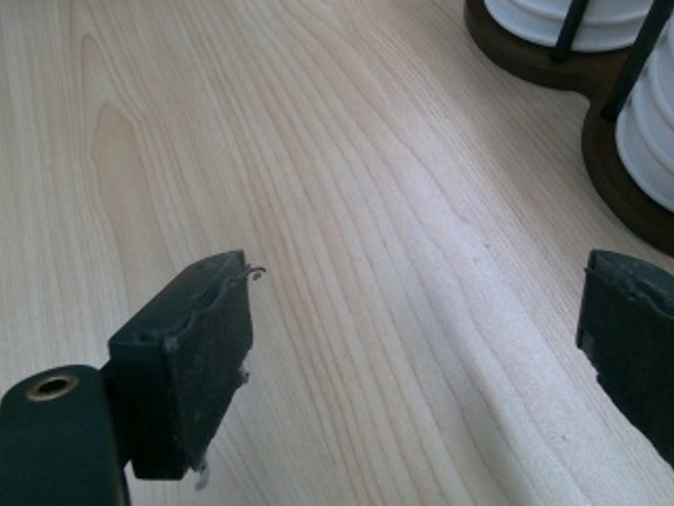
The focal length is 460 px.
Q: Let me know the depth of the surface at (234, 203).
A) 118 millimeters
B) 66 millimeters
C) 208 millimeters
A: C) 208 millimeters
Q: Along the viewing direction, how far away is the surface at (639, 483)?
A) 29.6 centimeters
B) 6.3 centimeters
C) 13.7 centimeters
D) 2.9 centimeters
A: C) 13.7 centimeters
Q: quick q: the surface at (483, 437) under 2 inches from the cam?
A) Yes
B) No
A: B) No
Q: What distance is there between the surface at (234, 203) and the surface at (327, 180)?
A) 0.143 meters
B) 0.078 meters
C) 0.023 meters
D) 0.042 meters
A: D) 0.042 meters
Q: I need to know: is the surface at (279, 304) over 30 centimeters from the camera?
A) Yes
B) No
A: B) No
